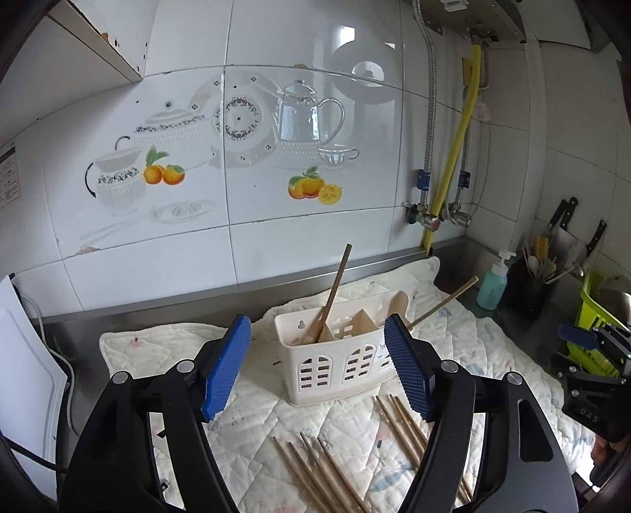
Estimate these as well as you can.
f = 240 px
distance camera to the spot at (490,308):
20.3 inches
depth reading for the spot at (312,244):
17.5 inches
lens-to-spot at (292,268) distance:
17.6 inches
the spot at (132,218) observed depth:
11.2 inches
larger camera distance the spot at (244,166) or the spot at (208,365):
the spot at (244,166)
